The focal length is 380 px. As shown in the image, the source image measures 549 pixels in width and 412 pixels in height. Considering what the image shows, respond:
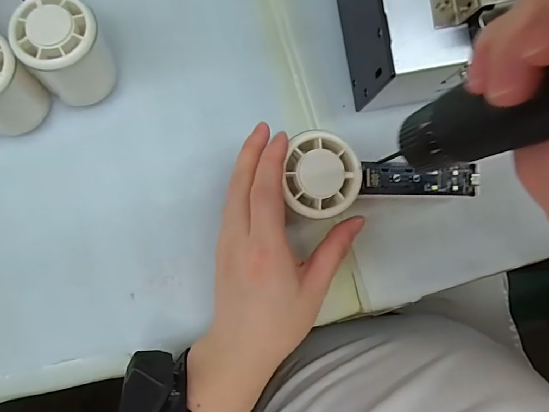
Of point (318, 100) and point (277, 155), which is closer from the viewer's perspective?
point (277, 155)

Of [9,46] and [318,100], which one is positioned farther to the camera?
[318,100]

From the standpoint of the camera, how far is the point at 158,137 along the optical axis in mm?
309

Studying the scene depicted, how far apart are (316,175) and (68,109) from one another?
20.6 centimetres

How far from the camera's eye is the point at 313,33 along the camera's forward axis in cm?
31.9

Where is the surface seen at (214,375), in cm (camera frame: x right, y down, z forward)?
(-4.1, 11.5, 25.0)

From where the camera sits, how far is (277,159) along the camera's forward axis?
0.24 meters

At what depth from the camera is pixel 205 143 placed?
1.034ft

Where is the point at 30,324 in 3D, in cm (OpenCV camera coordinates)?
(-19.9, 9.7, 29.0)

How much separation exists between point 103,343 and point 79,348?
23 mm

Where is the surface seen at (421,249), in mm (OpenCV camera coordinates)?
(115, 35, 315)

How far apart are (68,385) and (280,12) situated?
346 mm

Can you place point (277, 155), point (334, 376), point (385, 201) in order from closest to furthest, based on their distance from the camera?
point (277, 155) < point (334, 376) < point (385, 201)

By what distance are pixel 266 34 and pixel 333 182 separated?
147 mm

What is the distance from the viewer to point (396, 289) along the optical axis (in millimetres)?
315

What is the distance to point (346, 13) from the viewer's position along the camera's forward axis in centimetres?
31.9

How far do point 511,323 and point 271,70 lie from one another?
0.44 m

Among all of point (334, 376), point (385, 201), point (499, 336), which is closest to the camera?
point (334, 376)

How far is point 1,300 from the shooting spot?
286mm

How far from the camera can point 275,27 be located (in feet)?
1.05

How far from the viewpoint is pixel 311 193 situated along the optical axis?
25.1cm

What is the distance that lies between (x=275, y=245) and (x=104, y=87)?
0.19m

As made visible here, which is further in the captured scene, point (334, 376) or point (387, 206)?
point (387, 206)
